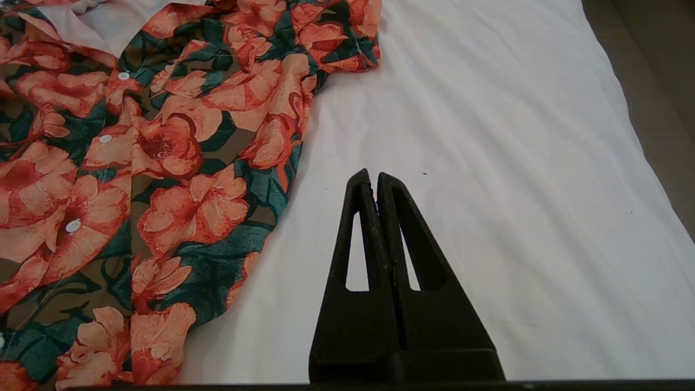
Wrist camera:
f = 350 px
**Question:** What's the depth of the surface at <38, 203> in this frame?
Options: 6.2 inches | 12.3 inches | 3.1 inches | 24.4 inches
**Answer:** 12.3 inches

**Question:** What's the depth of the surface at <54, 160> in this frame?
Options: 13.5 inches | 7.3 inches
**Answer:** 13.5 inches

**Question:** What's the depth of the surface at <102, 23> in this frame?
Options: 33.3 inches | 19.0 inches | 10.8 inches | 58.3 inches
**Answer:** 19.0 inches

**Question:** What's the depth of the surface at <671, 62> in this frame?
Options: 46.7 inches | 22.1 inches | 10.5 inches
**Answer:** 46.7 inches

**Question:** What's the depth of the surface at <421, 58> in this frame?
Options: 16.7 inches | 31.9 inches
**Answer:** 16.7 inches

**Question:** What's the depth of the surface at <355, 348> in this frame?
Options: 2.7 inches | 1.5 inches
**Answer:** 2.7 inches

